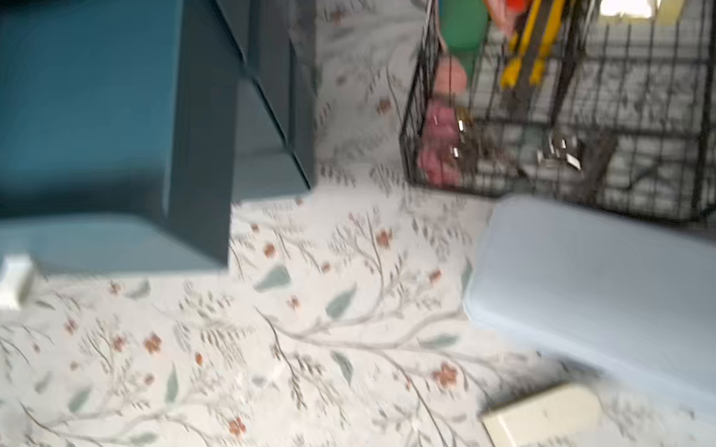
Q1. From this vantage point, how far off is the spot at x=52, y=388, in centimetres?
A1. 35.2 centimetres

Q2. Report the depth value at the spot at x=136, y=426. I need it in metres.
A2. 0.328 metres

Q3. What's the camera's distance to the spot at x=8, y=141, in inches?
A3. 8.8 inches

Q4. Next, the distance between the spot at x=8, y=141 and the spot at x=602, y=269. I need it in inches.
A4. 14.4 inches

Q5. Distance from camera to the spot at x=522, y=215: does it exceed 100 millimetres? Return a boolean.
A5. true

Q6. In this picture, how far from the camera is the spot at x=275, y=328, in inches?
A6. 13.5 inches

